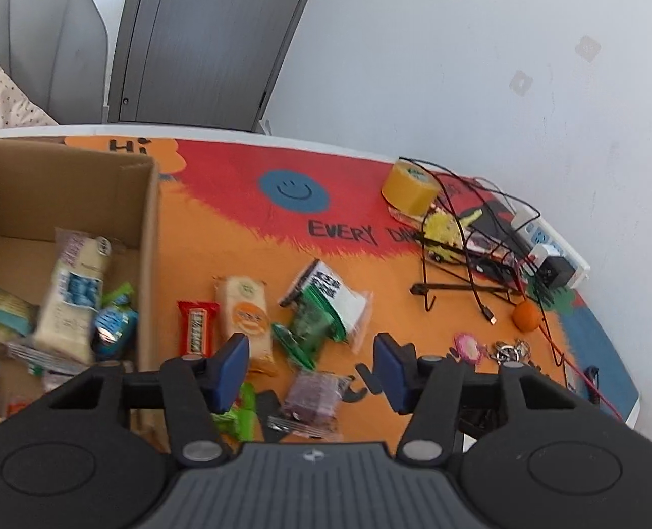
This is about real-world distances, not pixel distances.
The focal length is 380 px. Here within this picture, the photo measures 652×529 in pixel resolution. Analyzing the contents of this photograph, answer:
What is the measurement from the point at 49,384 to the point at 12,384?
3.1 cm

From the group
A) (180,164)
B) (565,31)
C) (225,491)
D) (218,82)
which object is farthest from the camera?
(218,82)

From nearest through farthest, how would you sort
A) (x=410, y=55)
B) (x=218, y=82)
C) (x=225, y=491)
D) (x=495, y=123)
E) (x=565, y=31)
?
1. (x=225, y=491)
2. (x=565, y=31)
3. (x=495, y=123)
4. (x=410, y=55)
5. (x=218, y=82)

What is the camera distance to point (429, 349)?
0.366m

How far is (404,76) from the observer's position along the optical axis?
3.486 feet

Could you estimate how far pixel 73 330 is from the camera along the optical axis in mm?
188

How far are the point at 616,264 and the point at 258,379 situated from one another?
70.1 cm

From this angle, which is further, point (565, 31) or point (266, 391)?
point (565, 31)

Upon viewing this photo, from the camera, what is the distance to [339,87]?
136.9 centimetres

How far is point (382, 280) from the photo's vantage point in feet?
1.355

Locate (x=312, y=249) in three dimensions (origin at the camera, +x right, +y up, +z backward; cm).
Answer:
(-1.5, 1.7, -40.4)

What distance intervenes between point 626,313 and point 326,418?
2.195 ft

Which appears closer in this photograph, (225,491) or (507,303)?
(225,491)

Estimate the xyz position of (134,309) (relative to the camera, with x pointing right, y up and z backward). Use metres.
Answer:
(-0.134, -0.033, -0.239)

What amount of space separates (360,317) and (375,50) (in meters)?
1.171

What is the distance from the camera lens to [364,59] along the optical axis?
4.018ft

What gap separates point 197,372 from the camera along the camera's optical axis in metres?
0.100

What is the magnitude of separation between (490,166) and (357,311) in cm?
68.7

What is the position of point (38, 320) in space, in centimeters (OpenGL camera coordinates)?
(-17.5, -3.6, -17.9)

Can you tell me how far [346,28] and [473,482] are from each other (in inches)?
62.95

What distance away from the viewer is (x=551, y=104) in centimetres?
67.1

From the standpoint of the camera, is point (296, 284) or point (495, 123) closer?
point (296, 284)

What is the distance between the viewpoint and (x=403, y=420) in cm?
29.5
